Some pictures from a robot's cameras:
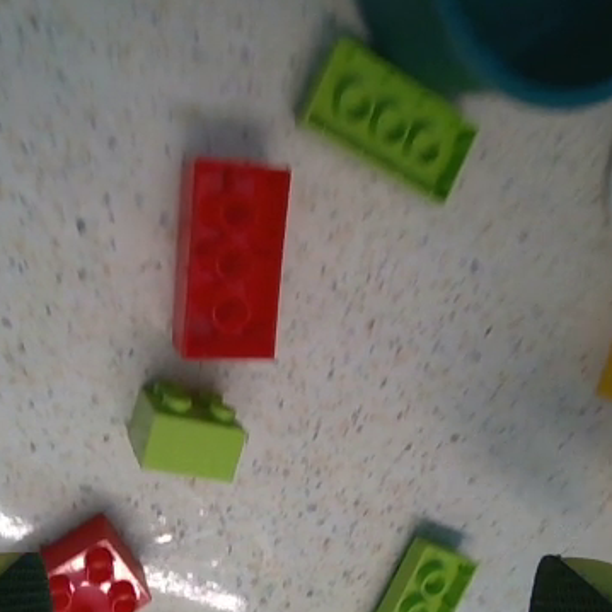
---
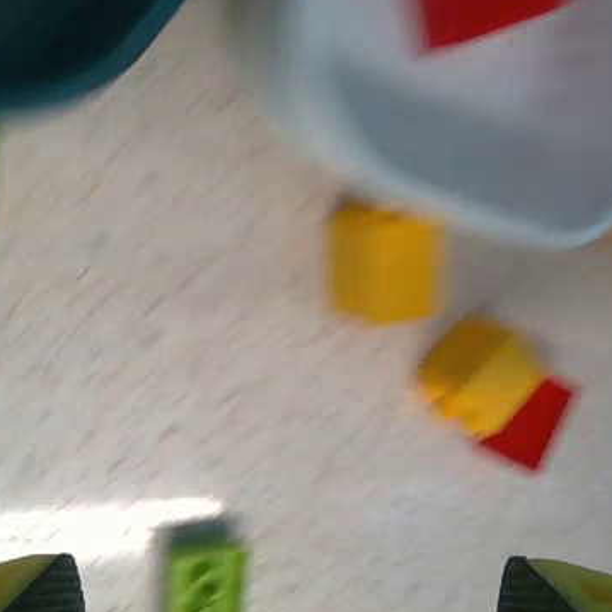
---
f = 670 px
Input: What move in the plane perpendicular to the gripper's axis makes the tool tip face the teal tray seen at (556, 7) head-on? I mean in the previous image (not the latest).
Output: 0.102m to the right; 0.074m up
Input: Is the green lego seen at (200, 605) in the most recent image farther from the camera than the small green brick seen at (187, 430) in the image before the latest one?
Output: yes
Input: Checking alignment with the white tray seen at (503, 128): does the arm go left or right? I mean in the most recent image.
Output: right
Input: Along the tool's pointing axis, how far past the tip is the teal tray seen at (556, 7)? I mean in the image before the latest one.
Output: ~0.223m
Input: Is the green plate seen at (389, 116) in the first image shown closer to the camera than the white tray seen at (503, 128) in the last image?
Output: yes
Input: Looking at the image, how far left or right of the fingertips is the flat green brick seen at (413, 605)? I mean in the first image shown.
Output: 0.053m to the right
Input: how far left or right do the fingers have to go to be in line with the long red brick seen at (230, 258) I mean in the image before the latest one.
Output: 0.020m to the left
